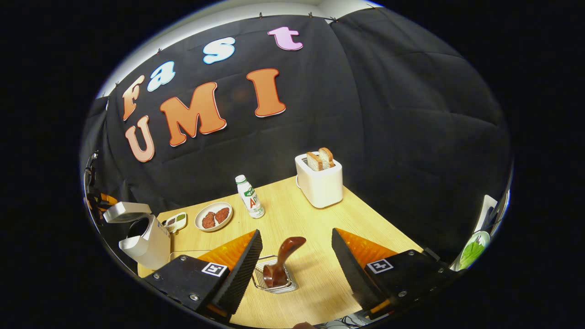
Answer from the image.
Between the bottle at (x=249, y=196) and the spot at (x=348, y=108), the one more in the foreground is the bottle at (x=249, y=196).
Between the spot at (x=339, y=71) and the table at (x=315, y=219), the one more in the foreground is the table at (x=315, y=219).
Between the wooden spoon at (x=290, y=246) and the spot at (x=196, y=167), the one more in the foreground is the wooden spoon at (x=290, y=246).
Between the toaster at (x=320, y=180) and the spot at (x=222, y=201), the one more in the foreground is the toaster at (x=320, y=180).
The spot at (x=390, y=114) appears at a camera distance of 581 millimeters.
